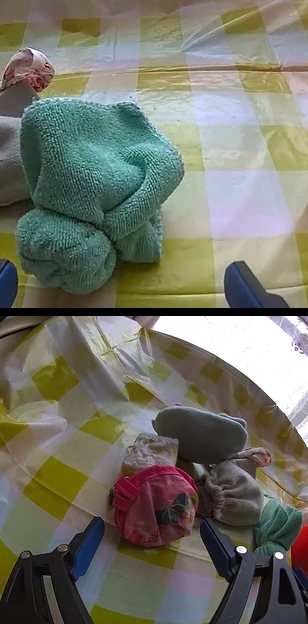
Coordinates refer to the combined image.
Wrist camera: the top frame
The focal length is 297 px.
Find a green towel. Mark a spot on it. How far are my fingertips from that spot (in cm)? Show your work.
Where the fingertips would meet: pixel (124, 264), depth ≈ 12.9 cm
Green towel: pixel (97, 191), depth ≈ 13.9 cm
Ahead = object depth - fingertip depth = 13.9 - 12.9 = 1.0 cm
Right of the fingertips ≈ -1.2 cm
Down from the fingertips ≈ -3.2 cm
Straight-line distance = √(ahead² + right² + down²) = √(1.0² + (-1.2)² + (-3.2)²) = 3.6 cm
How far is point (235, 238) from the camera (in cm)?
17.3
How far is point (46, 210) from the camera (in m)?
0.141
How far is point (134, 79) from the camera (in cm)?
30.9
